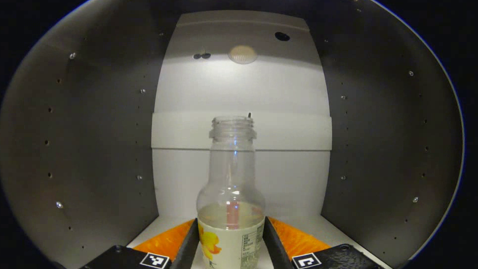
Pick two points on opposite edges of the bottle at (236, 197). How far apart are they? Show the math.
Physical span ≈ 5.0 cm
Opposite edges: (196, 199), (261, 196)
Apparent span = √((261 - 196)² + (199 - 196)²) = 65 px
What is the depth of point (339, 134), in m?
0.223
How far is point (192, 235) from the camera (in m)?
0.108
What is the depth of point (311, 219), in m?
0.254
